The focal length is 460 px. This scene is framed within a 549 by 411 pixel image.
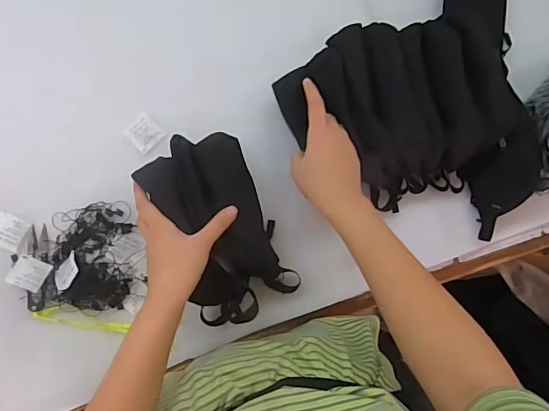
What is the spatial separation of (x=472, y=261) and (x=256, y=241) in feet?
1.005

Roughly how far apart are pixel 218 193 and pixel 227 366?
0.190 meters

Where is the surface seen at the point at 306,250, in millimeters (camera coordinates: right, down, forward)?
(41, 58, 588)

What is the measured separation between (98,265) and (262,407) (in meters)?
0.305

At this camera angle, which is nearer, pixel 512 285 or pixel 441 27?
pixel 441 27

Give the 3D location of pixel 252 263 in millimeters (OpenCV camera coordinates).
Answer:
(-26, 66, 526)

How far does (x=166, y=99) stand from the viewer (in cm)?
66.1

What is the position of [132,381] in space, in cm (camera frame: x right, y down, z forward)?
(-11.7, 14.6, 37.9)

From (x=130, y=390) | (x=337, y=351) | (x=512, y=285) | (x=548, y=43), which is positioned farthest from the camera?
(x=512, y=285)

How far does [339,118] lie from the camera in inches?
21.30

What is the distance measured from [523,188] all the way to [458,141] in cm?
13.5

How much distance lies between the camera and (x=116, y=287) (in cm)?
55.5

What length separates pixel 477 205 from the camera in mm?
623

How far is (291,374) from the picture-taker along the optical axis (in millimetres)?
419

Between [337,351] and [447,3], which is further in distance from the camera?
[447,3]

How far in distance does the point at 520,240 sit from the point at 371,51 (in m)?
0.338

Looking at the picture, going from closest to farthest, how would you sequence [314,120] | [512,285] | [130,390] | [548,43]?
[130,390], [314,120], [548,43], [512,285]

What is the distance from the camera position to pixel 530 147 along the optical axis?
0.590 m

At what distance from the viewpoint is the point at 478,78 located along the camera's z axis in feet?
1.813

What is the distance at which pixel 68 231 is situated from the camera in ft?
1.861

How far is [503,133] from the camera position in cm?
58.2

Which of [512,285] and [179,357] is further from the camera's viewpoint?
[512,285]

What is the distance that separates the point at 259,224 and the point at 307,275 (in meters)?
0.098
